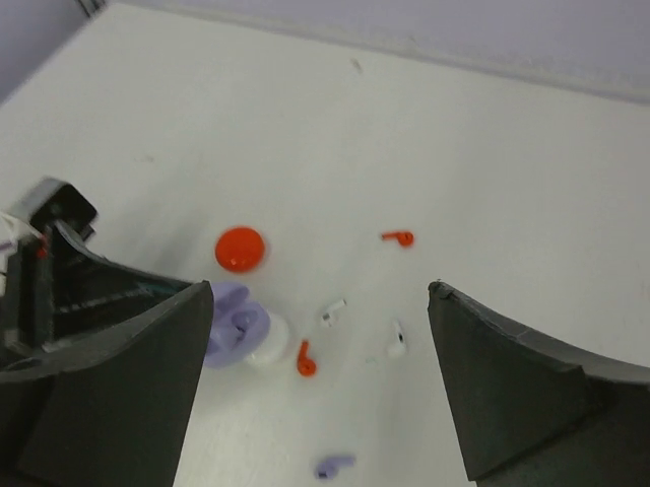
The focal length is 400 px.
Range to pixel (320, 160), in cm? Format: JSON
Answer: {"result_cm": 45.5}
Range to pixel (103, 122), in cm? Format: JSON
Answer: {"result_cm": 51.5}
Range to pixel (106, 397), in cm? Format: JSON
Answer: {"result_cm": 7.7}
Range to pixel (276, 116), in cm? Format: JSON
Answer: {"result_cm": 49.4}
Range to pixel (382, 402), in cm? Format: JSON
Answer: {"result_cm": 32.9}
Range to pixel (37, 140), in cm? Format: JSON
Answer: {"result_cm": 50.9}
